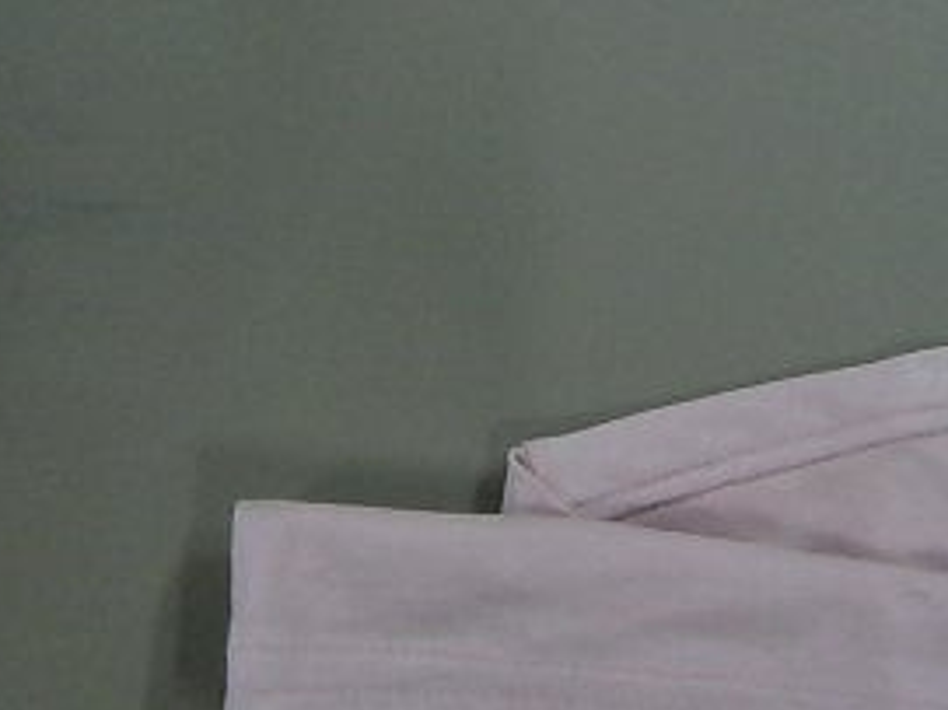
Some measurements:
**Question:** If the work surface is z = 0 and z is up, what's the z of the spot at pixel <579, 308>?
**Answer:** 0 mm

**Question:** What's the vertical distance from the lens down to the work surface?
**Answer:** 284 mm

